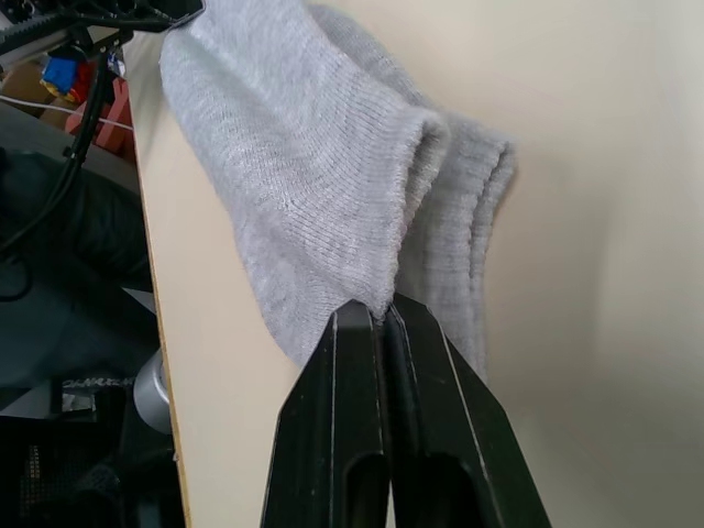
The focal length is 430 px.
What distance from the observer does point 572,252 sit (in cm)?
10.8

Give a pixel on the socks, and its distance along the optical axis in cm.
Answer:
(318,164), 11.0 cm

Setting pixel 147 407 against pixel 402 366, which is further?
pixel 147 407

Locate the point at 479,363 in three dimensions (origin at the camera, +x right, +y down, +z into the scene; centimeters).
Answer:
(3.0, 2.6, 10.5)

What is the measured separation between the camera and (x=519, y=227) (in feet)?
0.38

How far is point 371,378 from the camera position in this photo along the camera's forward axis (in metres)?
0.07

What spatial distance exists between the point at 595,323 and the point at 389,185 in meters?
0.06

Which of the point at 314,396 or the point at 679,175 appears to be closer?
the point at 314,396

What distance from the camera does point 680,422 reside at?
0.295ft

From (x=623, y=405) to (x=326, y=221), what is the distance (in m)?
0.08

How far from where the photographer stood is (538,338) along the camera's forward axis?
10.7 centimetres

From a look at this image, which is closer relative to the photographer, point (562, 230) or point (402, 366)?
point (402, 366)

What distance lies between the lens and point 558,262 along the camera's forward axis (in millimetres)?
109

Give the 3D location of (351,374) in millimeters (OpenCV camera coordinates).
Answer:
(0, 18, 66)

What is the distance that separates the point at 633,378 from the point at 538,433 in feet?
0.08

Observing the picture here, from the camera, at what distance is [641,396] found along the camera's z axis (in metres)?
0.10

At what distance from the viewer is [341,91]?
111 mm

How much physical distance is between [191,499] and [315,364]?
0.469 feet
